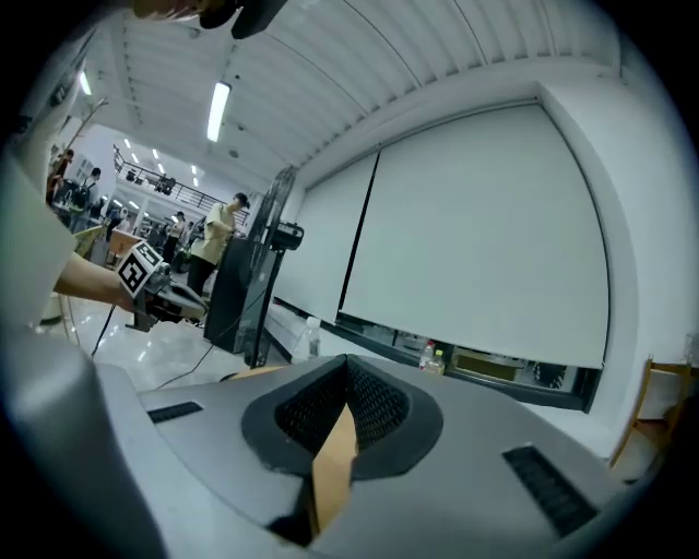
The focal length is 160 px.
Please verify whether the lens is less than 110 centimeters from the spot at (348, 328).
no
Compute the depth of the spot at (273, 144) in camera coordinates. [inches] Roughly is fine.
Depth: 88 inches.
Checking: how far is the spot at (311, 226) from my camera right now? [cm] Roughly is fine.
225 centimeters, roughly.
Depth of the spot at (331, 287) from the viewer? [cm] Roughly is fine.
157 centimeters, roughly.
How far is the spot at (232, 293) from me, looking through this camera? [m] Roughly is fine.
About 1.32 meters from the camera.
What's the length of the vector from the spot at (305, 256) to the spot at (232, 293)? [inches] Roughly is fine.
~41 inches
